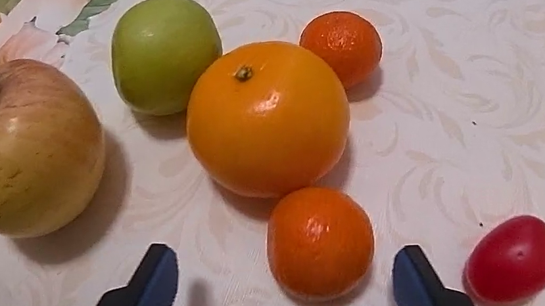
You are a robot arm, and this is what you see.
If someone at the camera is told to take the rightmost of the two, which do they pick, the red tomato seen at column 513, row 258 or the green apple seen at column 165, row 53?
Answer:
the red tomato
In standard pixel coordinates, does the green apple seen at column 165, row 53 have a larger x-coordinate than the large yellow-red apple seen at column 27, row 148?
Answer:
yes
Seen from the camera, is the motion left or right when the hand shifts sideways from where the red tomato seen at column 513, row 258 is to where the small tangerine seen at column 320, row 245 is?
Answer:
left
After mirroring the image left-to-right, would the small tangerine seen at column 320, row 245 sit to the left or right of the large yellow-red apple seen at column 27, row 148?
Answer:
left
